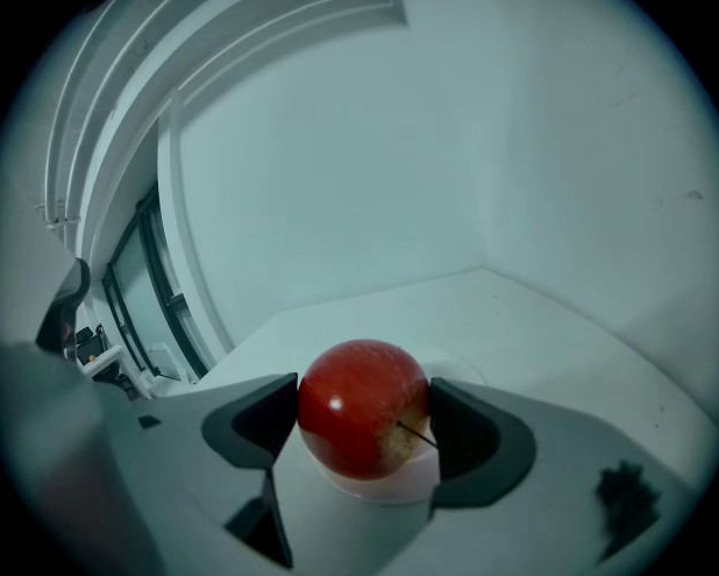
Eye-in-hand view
depth order the surface at (445, 317) vs the surface at (218, 214) - farther ... The surface at (218, 214).
the surface at (220, 187) z-depth ... 17.3 inches.
range to the surface at (445, 156) ... 14.3 inches.
the surface at (332, 169) camera distance ... 16.0 inches.
which nearer the surface at (442, 331) or the surface at (273, 300) ... The surface at (442, 331).
Euclidean the surface at (332, 169)–the surface at (445, 156) ... 11.6 inches.
range the surface at (273, 300) to the surface at (445, 317) ... 19.6 inches.
